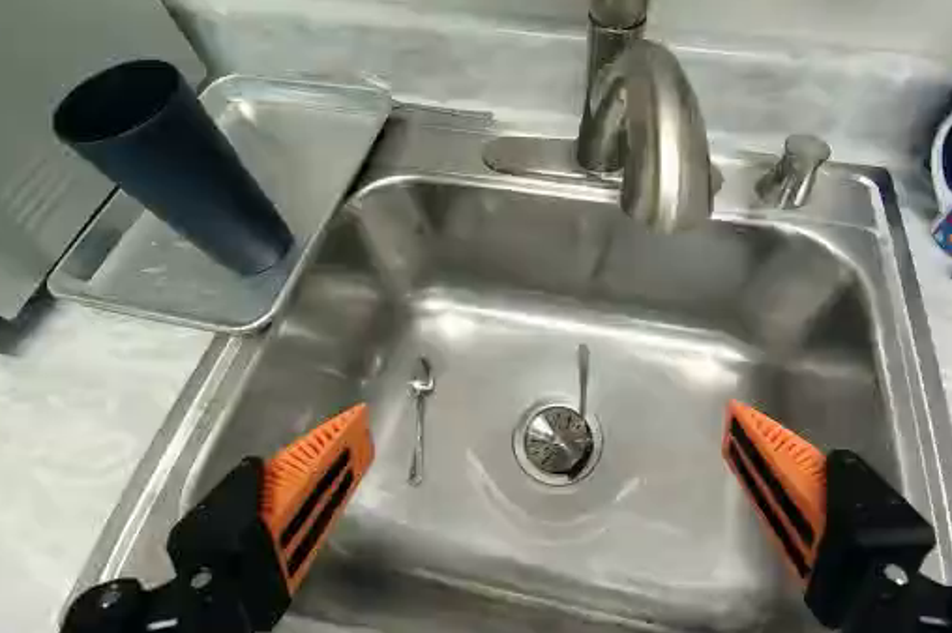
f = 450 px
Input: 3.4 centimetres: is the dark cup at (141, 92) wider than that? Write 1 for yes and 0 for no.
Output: 1
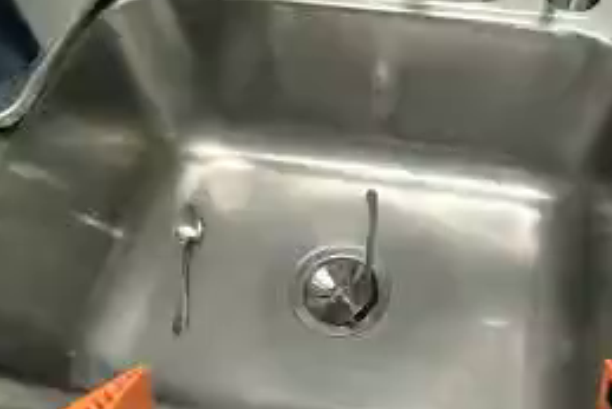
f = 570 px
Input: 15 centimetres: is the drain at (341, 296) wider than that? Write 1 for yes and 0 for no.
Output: 0
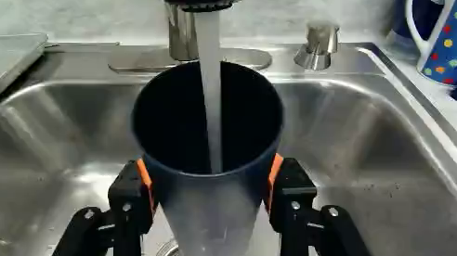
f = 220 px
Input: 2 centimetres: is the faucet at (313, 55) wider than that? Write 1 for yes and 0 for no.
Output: 1
